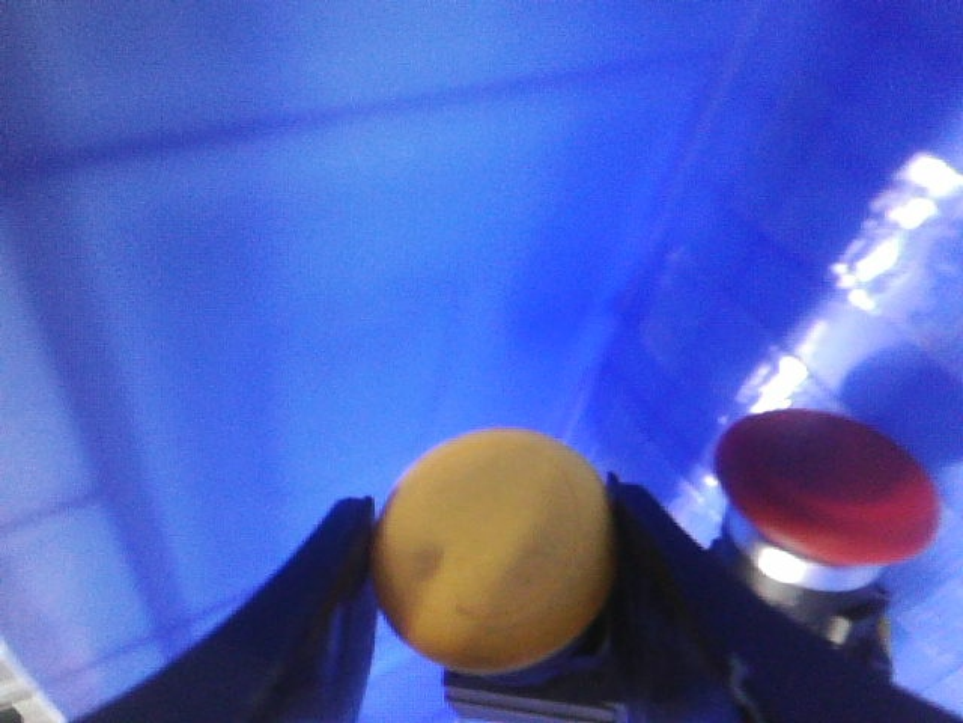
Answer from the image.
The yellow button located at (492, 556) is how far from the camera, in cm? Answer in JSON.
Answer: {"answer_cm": 10.3}
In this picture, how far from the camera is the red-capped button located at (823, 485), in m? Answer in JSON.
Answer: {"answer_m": 0.132}
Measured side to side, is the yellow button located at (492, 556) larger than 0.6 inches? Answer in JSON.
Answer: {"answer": true}
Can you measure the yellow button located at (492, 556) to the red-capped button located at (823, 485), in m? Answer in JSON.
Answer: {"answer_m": 0.066}
